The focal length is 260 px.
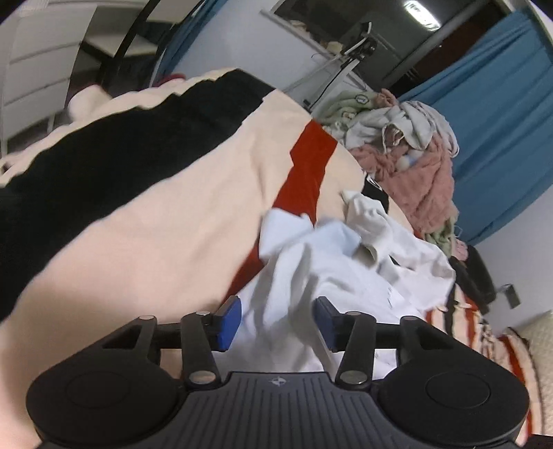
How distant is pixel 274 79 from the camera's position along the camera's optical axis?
1439 millimetres

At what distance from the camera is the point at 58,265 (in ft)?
0.380

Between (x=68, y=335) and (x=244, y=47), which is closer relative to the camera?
(x=68, y=335)

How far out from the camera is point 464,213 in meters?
1.697

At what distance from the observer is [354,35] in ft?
4.093

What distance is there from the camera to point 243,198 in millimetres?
287

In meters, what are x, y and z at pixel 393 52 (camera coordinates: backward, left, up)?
(-1.268, -0.773, 1.280)

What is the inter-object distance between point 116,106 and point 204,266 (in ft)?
0.653

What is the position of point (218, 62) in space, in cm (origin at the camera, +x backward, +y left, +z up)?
(-140.4, 41.1, 121.1)

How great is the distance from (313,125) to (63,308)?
59.5cm

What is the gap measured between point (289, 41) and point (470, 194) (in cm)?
172.3

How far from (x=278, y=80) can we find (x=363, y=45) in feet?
2.062

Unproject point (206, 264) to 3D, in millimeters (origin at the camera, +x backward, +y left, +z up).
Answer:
(-208, 61, -20)

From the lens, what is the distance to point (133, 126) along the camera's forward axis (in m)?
0.209

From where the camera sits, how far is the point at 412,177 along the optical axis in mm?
1076

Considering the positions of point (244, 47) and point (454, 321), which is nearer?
point (454, 321)

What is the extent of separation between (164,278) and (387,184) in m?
1.145

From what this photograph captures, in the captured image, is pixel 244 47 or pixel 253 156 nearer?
pixel 253 156

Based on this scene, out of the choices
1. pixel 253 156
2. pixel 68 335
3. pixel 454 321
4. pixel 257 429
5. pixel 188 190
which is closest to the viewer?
pixel 257 429

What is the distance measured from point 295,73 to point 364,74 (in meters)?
0.483

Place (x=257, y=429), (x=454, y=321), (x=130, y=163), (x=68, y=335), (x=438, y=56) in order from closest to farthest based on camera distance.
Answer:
(x=257, y=429), (x=68, y=335), (x=130, y=163), (x=454, y=321), (x=438, y=56)

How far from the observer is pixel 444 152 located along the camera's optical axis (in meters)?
1.065

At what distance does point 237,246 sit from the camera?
242mm
